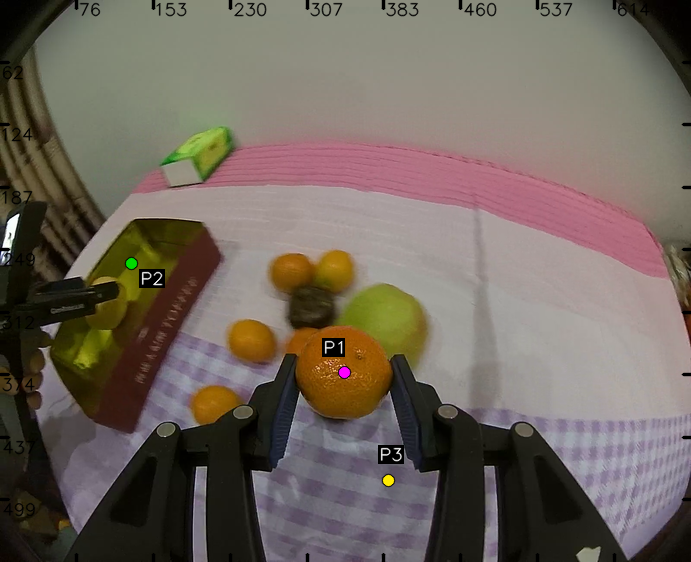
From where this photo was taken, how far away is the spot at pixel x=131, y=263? about 301 mm
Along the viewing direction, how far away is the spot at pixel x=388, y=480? about 152 mm
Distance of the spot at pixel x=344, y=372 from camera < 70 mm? no
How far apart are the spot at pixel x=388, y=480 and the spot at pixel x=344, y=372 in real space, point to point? about 121 mm
